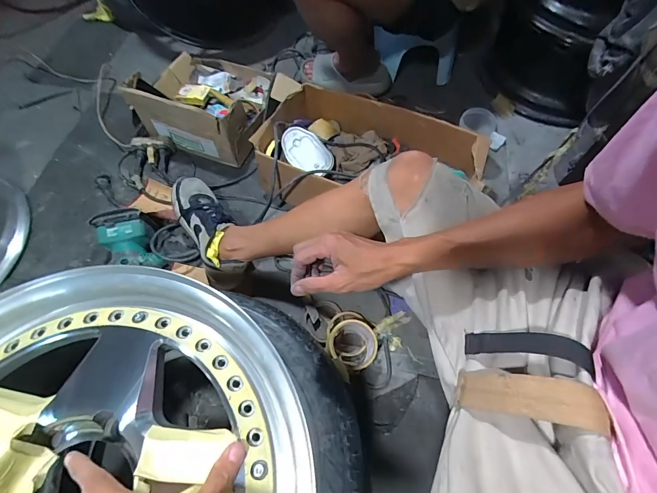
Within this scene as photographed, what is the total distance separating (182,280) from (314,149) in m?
0.526

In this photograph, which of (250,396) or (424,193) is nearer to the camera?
(250,396)

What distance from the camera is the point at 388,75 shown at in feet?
3.344

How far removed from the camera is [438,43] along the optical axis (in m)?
0.872

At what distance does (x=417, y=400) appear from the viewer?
0.656m

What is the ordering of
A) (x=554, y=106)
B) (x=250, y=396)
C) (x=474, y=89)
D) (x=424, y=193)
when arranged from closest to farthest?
(x=250, y=396) → (x=424, y=193) → (x=554, y=106) → (x=474, y=89)

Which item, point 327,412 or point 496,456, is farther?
point 327,412

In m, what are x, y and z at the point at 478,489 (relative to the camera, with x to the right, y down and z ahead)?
(0.129, 0.209, 0.303)

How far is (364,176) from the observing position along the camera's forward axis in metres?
0.562

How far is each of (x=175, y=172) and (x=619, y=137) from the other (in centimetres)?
90.4

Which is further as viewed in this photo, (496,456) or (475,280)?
(475,280)

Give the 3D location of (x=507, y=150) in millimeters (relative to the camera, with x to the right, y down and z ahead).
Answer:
(474, -254, 936)

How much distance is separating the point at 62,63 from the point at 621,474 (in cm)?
158.7

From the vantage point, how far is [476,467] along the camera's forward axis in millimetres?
319

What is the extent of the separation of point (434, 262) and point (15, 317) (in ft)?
1.595

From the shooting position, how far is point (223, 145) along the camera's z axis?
0.867 metres

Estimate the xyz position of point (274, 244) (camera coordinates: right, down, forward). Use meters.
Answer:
(-0.101, -0.004, 0.661)

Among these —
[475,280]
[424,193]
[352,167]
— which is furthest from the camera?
[352,167]

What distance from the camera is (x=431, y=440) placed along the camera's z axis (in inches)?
25.40

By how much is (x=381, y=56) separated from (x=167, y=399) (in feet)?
3.077

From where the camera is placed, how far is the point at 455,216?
484 mm

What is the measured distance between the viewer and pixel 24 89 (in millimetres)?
1066

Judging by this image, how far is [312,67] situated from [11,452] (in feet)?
3.493
